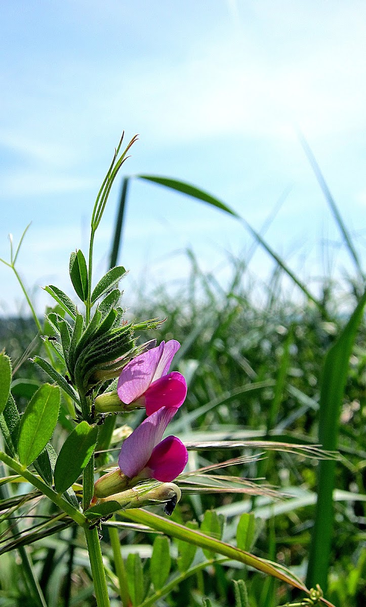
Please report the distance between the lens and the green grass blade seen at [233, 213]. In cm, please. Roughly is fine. 36
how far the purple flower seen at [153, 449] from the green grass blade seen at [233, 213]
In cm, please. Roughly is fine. 21
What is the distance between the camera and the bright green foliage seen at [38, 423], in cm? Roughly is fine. 16
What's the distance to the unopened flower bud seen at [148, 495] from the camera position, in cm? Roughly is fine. 16
